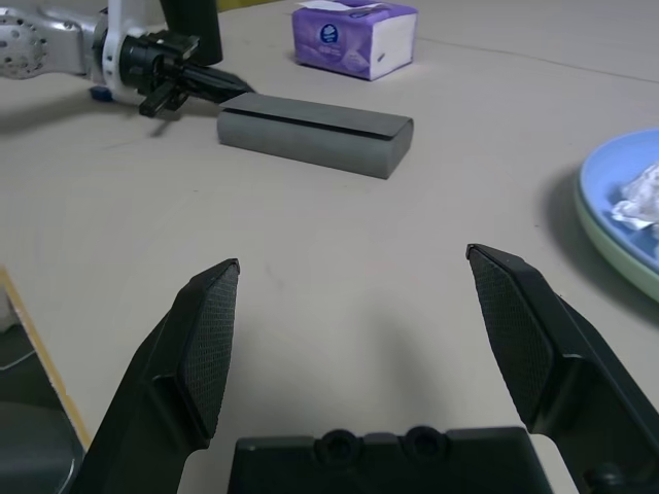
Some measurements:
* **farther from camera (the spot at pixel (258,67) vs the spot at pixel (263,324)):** The spot at pixel (258,67).
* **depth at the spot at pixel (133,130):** 38 cm.
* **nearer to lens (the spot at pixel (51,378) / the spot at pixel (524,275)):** The spot at pixel (524,275).
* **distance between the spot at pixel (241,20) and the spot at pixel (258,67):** 31 cm.
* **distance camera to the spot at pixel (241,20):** 75 cm.
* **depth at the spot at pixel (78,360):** 19 cm.
